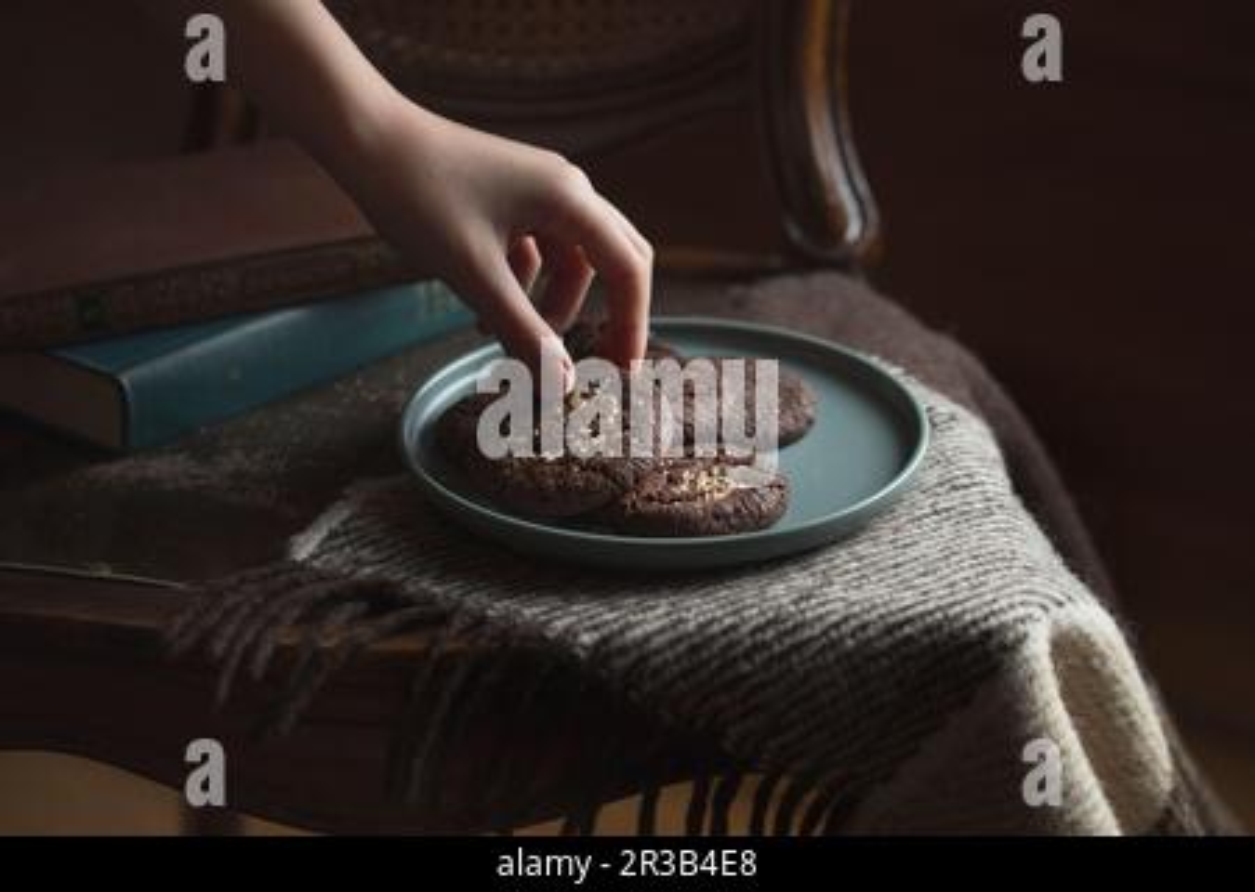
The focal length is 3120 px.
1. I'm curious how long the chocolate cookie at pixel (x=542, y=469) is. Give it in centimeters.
About 8.2 cm
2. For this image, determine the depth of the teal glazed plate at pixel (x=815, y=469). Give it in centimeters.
About 125.3 cm
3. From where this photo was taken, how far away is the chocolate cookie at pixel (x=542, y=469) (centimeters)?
About 119.9 cm
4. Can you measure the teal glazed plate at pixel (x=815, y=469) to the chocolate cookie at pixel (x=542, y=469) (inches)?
About 4.8 in
